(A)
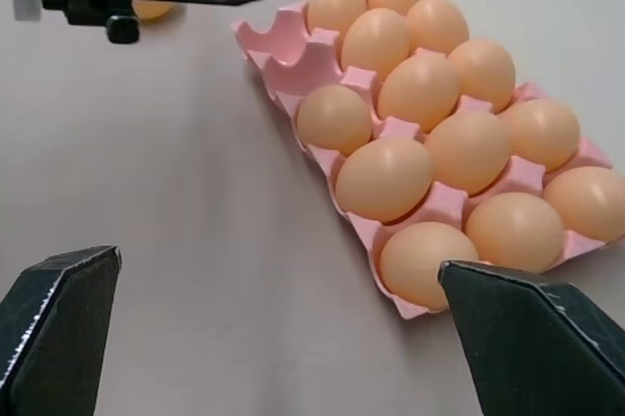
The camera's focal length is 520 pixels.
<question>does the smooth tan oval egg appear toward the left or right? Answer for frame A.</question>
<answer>right</answer>
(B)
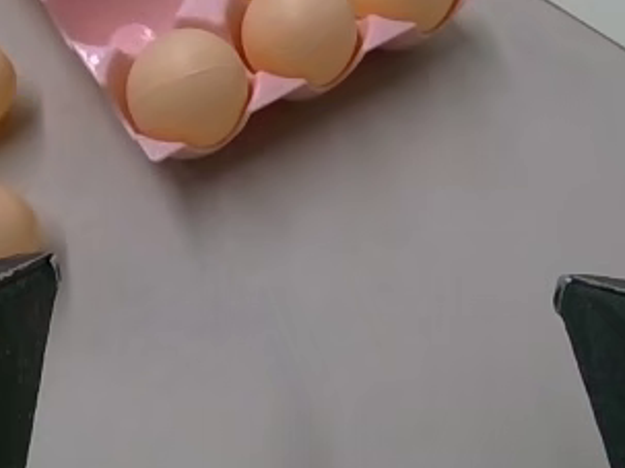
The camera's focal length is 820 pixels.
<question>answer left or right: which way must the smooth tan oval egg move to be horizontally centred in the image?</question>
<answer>right</answer>
